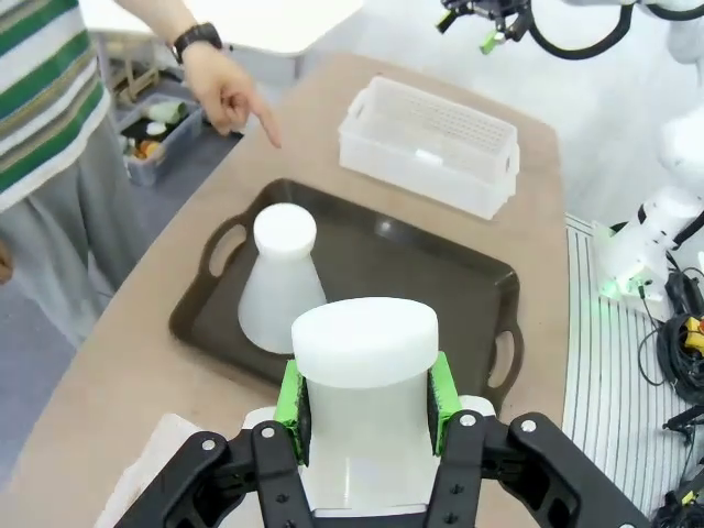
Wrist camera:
From the look of it, the spot at pixel x=331, y=271 is 517 millimetres from the camera.
Along the camera's viewing axis, the spot at pixel x=58, y=138 is 497 millimetres out.
The range from the camera to the spot at pixel x=619, y=470 is 542 millimetres.
The depth of the spot at pixel x=163, y=359 is 416 millimetres.
From where the picture was taken, the spot at pixel x=222, y=90 is about 444 millimetres away.
The camera depth at the spot at pixel x=177, y=370 is 412 millimetres.
